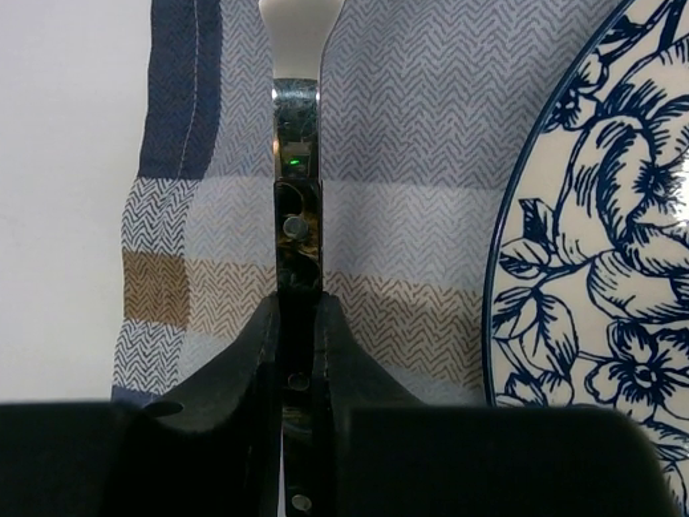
1. Determine whether the fork near column 300, row 12 or point column 63, row 352 is closer to the camera.
fork near column 300, row 12
2. Depth of point column 513, row 41 from the viewer? Give it in centimeters.
13.6
3. Pick the nearer of point column 263, row 484 and point column 375, row 301.
point column 263, row 484
4. Can you measure point column 63, row 352 to the fork near column 300, row 12? Give it in centimeters.
17.0
